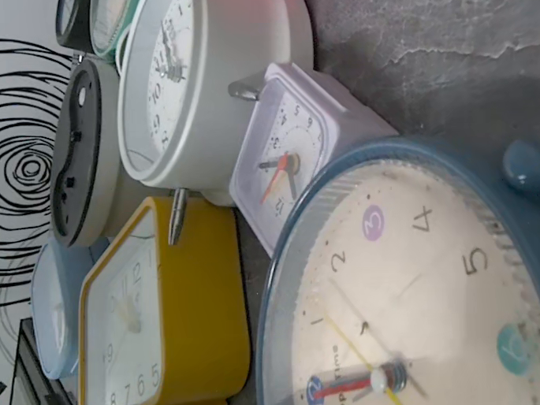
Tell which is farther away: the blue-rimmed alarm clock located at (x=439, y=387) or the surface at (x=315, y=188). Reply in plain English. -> Of the blue-rimmed alarm clock located at (x=439, y=387) and the surface at (x=315, y=188), the one with the larger depth is the surface at (x=315, y=188).
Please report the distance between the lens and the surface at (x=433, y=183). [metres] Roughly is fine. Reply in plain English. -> In this image, the depth of the surface at (x=433, y=183) is roughly 0.13 metres.
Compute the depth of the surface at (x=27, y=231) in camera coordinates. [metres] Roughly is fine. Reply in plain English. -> Seen from the camera, the surface at (x=27, y=231) lies at a depth of 0.80 metres.
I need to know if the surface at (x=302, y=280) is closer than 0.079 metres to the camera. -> No
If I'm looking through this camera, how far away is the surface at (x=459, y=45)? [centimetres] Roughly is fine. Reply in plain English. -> The camera sees the surface at (x=459, y=45) at a depth of 17 centimetres.
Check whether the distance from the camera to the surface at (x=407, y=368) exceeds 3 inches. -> Yes
